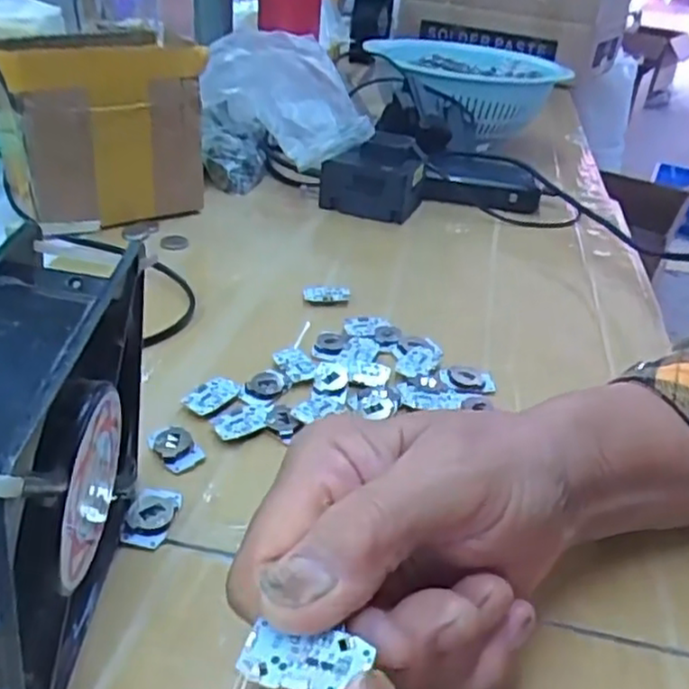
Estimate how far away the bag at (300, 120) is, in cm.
60.4
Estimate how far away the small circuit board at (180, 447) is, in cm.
31.4
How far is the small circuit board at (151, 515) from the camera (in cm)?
28.0
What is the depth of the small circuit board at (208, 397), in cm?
34.6
